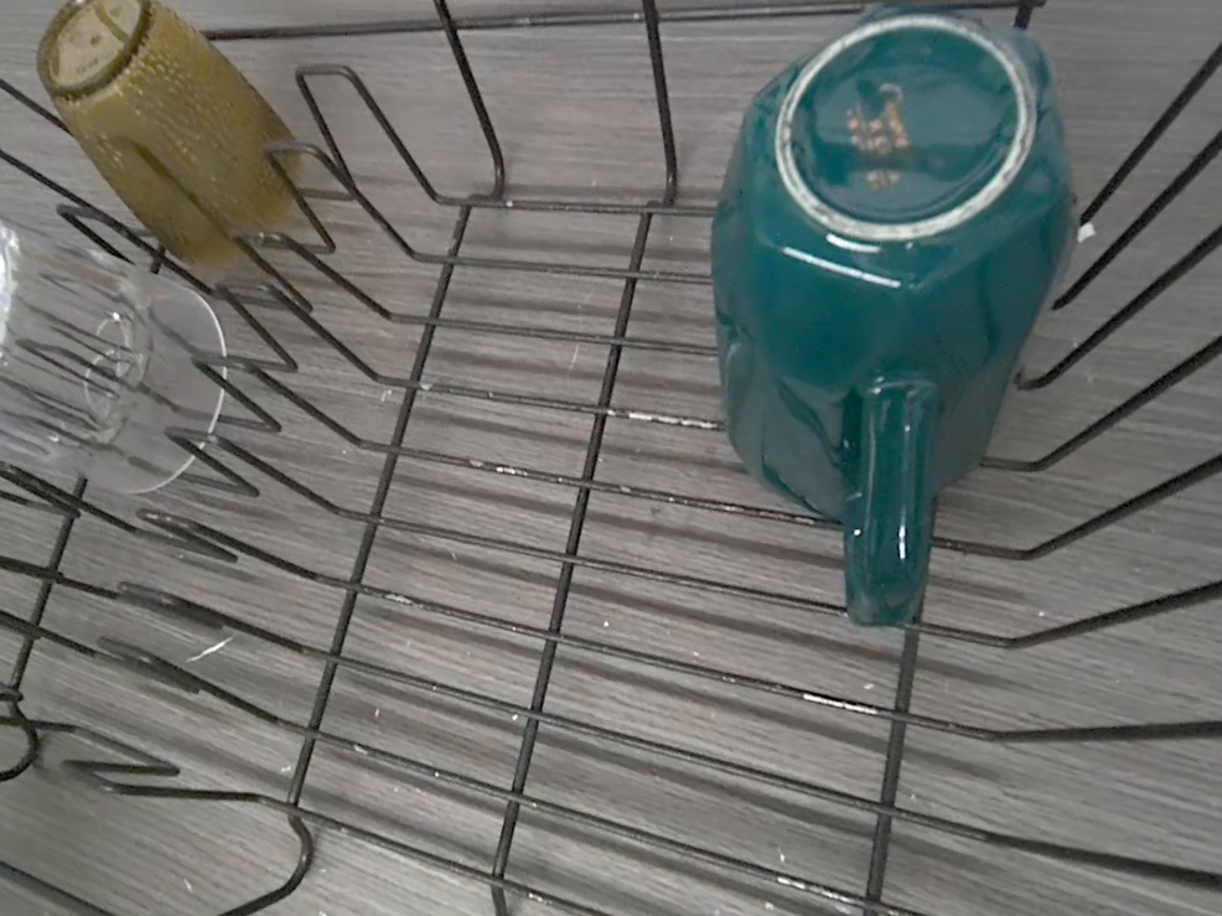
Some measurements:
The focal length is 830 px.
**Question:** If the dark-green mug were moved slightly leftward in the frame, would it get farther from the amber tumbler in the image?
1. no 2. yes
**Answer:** 1. no

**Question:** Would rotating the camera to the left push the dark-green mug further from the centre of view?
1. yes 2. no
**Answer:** 1. yes

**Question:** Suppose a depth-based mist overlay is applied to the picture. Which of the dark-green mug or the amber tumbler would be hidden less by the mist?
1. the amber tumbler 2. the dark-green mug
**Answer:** 2. the dark-green mug

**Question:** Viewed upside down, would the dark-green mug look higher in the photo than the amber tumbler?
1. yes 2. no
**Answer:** 1. yes

